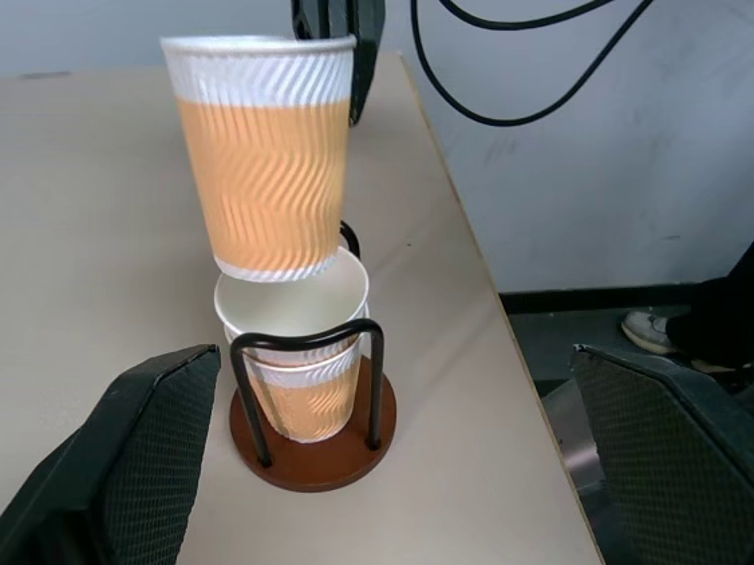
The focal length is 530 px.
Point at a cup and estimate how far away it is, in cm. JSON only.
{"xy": [261, 99], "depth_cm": 17.5}
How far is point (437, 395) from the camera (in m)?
0.34
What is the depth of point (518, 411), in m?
0.33
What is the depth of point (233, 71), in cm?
17.0
